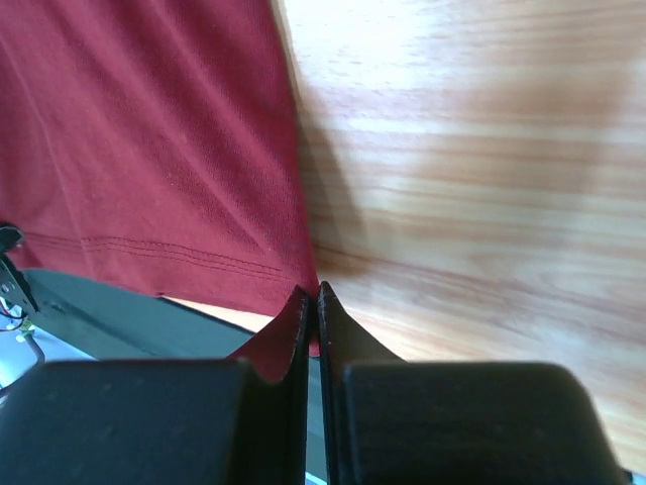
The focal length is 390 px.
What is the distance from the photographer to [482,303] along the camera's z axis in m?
0.13

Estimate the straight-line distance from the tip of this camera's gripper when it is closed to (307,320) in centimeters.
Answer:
4.5

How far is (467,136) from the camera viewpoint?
0.10m

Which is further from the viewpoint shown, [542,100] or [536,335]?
[536,335]

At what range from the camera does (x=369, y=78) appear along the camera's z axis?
0.362ft

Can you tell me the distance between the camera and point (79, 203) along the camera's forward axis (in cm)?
21.3

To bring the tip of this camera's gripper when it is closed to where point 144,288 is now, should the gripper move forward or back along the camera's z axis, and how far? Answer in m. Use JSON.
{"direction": "forward", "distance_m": 0.076}

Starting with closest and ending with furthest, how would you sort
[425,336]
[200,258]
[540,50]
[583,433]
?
[583,433]
[540,50]
[425,336]
[200,258]

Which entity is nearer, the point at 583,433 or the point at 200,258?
the point at 583,433

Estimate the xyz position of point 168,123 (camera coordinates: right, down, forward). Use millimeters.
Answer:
(-57, -44, 148)

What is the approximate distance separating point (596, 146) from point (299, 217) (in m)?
0.09

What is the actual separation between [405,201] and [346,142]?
0.087 ft

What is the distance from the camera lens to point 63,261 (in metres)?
0.27

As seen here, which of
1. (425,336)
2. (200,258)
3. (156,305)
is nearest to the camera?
(425,336)

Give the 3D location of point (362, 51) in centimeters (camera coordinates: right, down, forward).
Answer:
(1.2, -5.2, 10.7)

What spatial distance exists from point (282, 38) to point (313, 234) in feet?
0.23

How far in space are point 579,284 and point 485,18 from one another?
3.03 inches

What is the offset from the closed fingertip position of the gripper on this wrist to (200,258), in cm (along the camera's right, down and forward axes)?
(-5.5, -1.2, 3.8)

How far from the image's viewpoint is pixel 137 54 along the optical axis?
0.457 ft

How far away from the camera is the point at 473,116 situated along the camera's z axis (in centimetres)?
10.2

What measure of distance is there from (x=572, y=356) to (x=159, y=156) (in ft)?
0.56

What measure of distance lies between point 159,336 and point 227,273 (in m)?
0.12

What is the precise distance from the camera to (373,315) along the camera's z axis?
0.16 meters

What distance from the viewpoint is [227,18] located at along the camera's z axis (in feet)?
0.39

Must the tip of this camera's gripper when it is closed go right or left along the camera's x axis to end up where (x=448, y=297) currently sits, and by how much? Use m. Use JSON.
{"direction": "right", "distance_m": 0.047}

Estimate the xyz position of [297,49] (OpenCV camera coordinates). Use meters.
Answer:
(-0.006, -0.057, 0.117)

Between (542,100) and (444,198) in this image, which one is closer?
(542,100)
